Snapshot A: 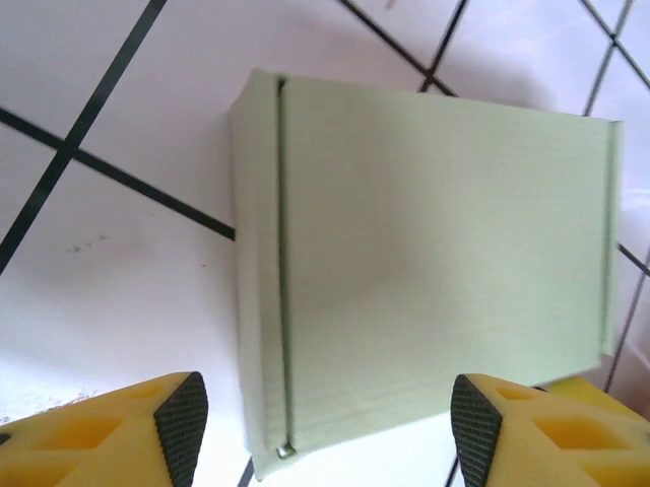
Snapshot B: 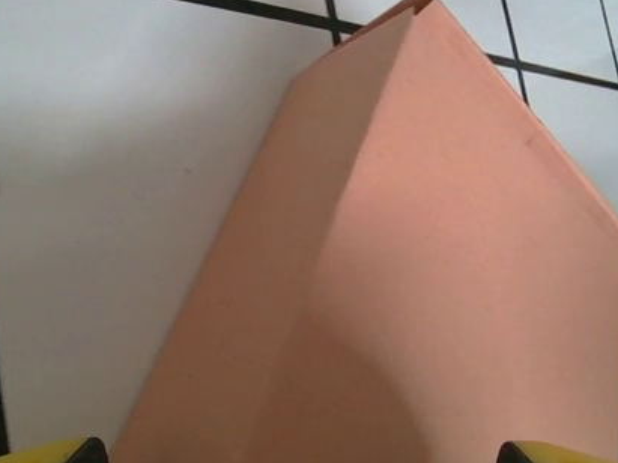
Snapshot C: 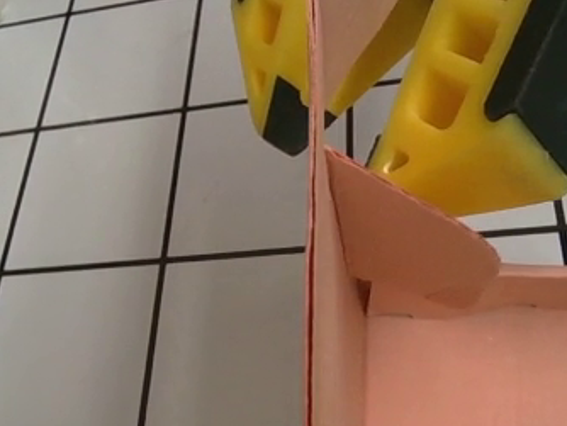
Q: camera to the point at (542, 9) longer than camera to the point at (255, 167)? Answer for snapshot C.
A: no
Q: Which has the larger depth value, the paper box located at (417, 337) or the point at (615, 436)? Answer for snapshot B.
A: point at (615, 436)
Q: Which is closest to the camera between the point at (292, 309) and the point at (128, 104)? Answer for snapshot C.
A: point at (292, 309)
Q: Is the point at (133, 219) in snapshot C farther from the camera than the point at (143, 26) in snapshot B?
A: yes
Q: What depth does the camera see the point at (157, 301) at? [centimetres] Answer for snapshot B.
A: 11.9
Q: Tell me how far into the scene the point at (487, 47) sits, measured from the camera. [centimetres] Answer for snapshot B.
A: 22.4
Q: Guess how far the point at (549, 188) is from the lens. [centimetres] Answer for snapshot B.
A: 14.9
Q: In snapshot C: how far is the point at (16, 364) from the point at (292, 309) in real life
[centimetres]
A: 14.9
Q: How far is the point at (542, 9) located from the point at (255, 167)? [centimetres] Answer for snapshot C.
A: 26.9
